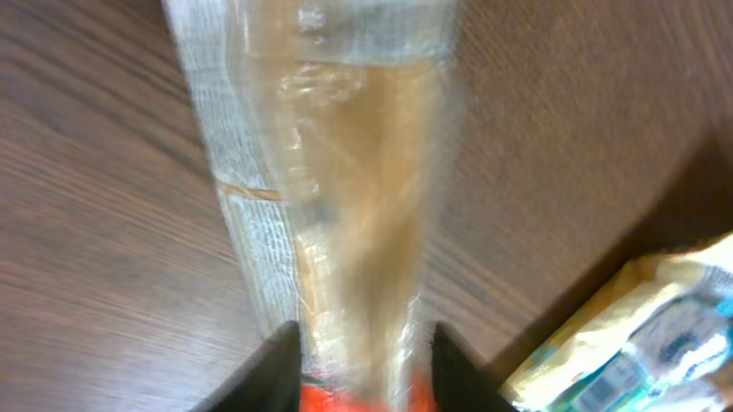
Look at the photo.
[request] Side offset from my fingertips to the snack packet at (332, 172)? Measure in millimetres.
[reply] left: 12
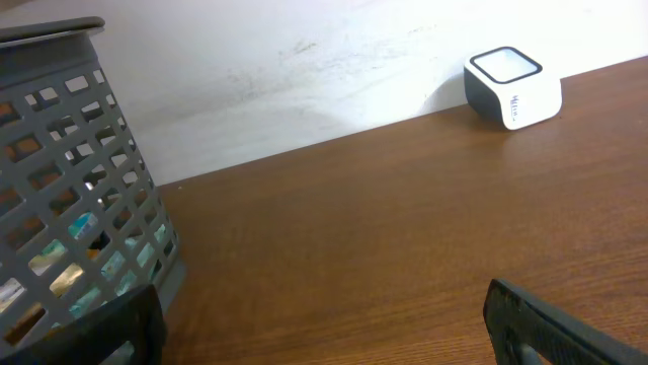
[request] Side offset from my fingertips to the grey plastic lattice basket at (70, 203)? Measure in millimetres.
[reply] left: 210
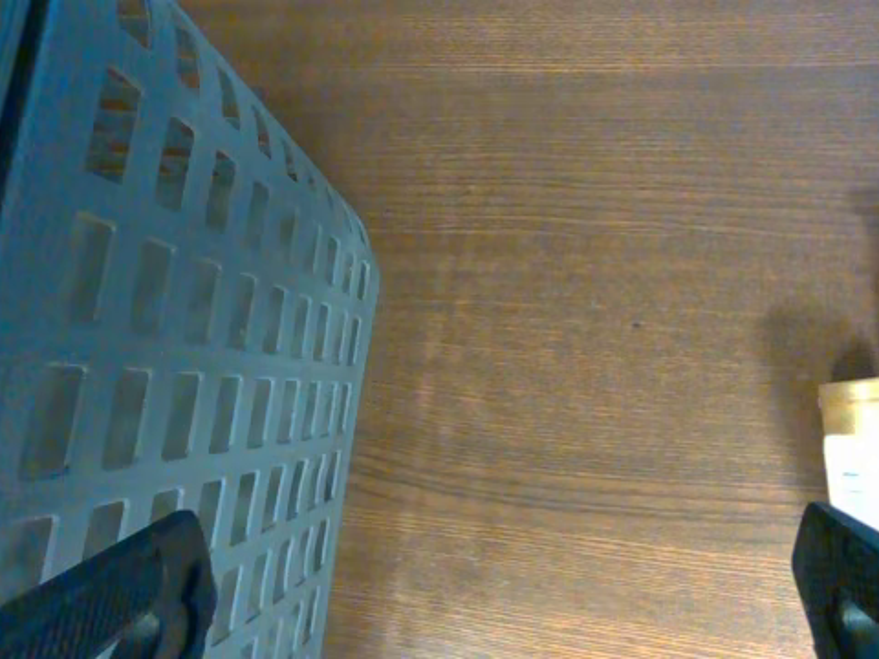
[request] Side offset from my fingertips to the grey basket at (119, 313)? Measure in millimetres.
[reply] left: 101
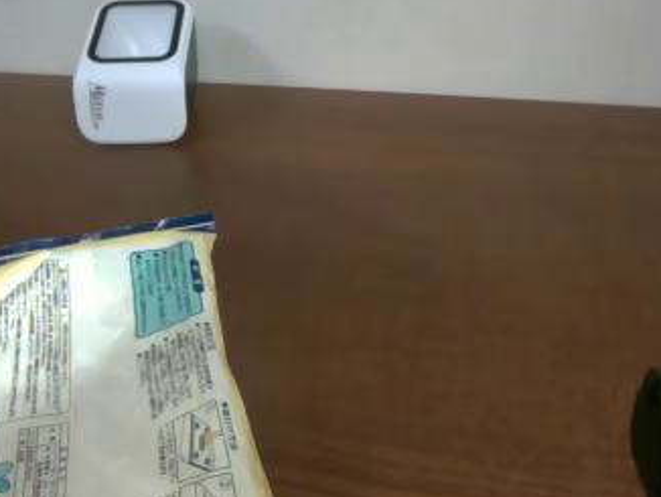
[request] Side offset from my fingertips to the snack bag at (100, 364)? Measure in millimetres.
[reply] left: 92
